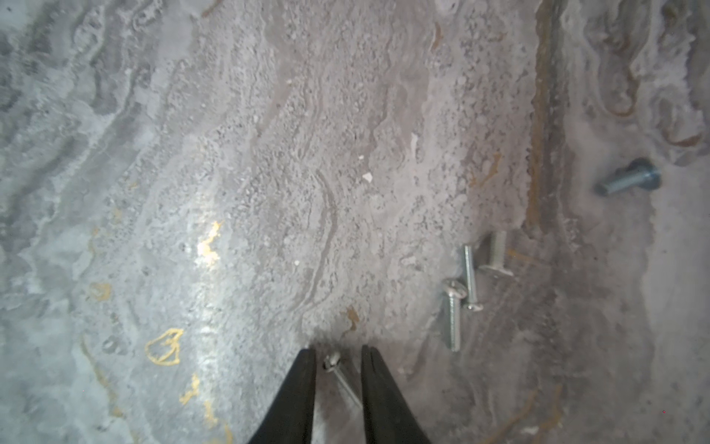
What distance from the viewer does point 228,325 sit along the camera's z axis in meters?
0.098

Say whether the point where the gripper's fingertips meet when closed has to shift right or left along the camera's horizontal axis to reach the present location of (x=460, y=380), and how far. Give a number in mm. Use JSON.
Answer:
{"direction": "right", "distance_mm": 46}

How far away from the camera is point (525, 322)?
9.6cm

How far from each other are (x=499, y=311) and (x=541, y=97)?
0.261ft

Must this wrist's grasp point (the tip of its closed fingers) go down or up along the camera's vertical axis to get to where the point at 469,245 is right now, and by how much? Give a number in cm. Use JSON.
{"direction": "up", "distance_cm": 4.1}

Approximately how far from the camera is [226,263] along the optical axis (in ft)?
0.322

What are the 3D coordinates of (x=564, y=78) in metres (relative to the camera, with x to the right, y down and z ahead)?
(0.087, -0.051, 0.096)

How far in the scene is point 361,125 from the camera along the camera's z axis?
0.319 ft

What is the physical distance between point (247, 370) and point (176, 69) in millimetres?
115

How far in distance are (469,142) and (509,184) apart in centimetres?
2.2

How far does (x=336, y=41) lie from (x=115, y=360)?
0.148 m

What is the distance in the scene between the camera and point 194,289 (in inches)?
3.88

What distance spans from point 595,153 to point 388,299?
96 mm

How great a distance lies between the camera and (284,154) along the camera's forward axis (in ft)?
0.321

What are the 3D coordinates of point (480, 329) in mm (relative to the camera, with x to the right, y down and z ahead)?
(55, 40, 97)

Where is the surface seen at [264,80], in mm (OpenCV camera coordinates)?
(-30, -50, 98)

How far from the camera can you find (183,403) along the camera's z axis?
3.89 inches

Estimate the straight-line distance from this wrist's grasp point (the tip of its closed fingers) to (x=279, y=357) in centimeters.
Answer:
2.5

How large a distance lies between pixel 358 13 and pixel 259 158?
0.066 meters

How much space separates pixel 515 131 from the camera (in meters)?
0.096

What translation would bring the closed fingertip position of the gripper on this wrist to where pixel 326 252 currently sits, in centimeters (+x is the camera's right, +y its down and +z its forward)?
(-0.6, -3.8, 0.2)

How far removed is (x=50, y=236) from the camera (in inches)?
3.91
